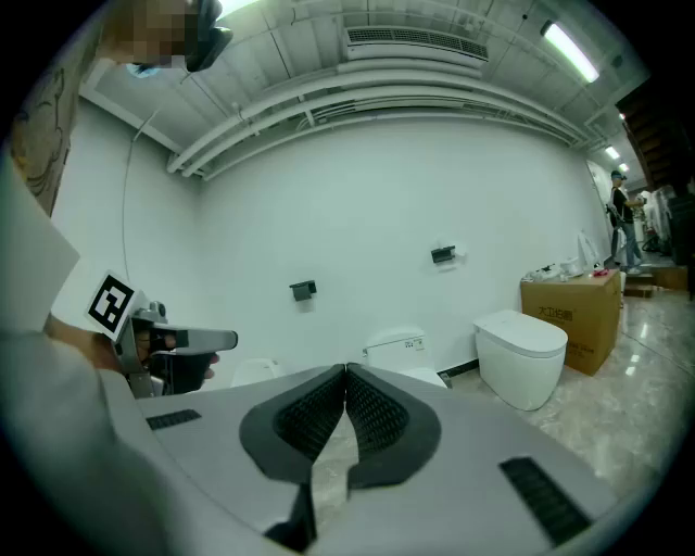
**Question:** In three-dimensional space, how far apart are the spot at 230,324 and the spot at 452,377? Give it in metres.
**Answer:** 2.16 metres

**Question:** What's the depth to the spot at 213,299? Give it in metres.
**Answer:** 1.45 metres

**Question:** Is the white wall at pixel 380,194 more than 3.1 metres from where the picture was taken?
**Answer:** Nope

